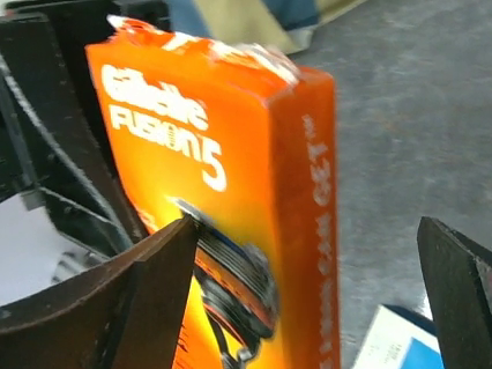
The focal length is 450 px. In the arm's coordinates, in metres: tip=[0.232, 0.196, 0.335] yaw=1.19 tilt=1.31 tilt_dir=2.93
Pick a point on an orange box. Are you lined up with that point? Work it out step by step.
Orange box: pixel (220, 128)
Going straight down, the gripper lands at: (306, 228)
Offset right in the picture ≈ 0.004 m
Offset up in the picture ≈ 0.015 m
Picture right, in the arm's axes = (cos(yaw), sin(yaw)) = (cos(1.19), sin(1.19)) = (0.372, 0.928)
Picture up, in the arm's axes = (-sin(yaw), cos(yaw)) = (-0.928, 0.372)
Move = offset right * picture right + offset up * picture up = 0.004 * (0.372, 0.928) + 0.015 * (-0.928, 0.372) = (-0.012, 0.009) m
New position = tip + move = (0.232, 0.196) + (-0.012, 0.009) = (0.220, 0.205) m
Length of the move = sqrt((-0.012)^2 + 0.009^2) = 0.015 m
Lined up (within 0.02 m)? 0.015 < 0.02, so yes
